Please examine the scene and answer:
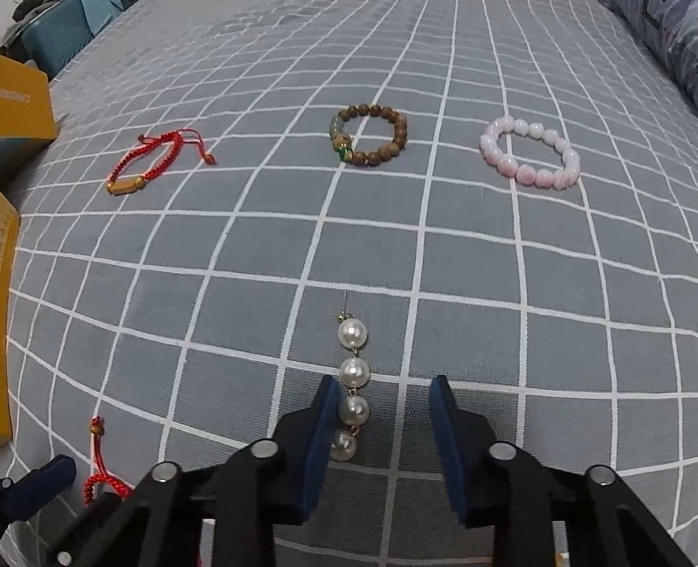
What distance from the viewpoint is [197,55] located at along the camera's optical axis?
1.142 ft

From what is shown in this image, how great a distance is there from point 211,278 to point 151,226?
0.217 ft

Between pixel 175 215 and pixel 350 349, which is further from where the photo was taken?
pixel 175 215

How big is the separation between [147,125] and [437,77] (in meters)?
0.27

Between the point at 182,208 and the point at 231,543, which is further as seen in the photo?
the point at 182,208

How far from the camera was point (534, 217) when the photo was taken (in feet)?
0.53

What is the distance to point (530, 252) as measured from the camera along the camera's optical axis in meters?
0.15

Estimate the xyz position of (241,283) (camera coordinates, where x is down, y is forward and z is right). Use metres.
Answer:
(0.000, 0.155, -0.051)

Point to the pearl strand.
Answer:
(352, 385)

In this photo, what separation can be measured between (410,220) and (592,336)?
4.19 inches

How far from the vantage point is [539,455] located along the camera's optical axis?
107mm

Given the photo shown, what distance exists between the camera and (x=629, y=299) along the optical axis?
0.435 feet

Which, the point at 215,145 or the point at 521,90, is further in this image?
the point at 521,90

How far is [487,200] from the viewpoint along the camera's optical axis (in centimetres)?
16.9

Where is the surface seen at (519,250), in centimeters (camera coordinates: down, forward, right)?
(-1.7, 15.2, 8.3)

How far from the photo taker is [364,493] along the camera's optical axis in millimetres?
109

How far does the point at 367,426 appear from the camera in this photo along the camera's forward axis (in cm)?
12.1

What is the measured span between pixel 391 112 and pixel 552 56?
300 millimetres
